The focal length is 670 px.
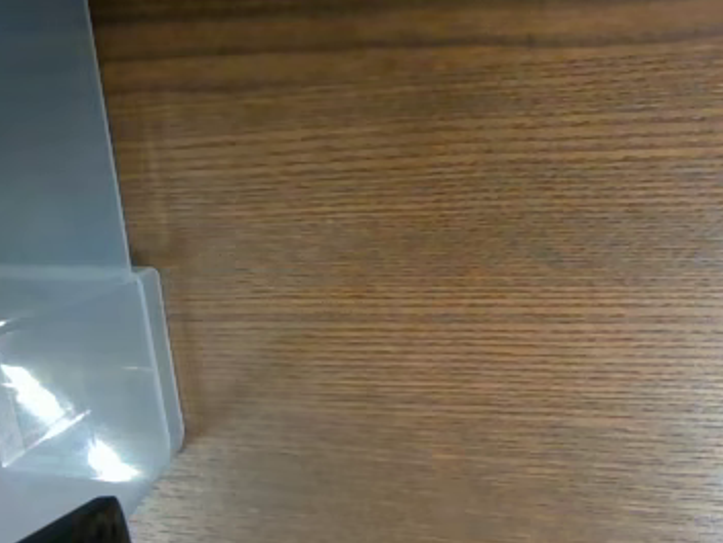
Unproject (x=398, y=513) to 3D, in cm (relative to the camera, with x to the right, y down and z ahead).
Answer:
(1.2, 7.9, 21.6)

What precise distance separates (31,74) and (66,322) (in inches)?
3.07

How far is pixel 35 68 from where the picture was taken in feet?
0.671

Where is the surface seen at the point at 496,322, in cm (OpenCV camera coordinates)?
(3.9, 1.5, 18.8)

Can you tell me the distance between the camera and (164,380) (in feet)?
0.742

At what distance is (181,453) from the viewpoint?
234 millimetres

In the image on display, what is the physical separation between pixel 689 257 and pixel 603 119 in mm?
43

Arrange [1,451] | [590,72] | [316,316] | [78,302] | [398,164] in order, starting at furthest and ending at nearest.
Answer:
[1,451], [78,302], [316,316], [398,164], [590,72]

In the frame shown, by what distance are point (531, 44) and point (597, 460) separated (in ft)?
0.392

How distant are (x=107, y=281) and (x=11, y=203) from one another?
38 millimetres

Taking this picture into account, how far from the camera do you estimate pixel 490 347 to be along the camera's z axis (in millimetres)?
190

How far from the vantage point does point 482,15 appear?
0.545 ft

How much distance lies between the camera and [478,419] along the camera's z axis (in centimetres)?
19.8

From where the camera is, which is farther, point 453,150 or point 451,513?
point 451,513

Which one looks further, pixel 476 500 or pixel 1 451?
pixel 1 451

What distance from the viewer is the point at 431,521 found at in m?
0.213

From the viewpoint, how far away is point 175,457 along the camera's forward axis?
0.235 m

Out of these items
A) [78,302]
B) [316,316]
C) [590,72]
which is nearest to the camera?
[590,72]

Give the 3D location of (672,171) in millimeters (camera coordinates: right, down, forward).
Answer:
(79, -26, 163)

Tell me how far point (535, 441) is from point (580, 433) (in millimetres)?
14

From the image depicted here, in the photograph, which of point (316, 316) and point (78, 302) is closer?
point (316, 316)

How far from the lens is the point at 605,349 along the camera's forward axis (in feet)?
0.592

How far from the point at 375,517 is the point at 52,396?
119 millimetres
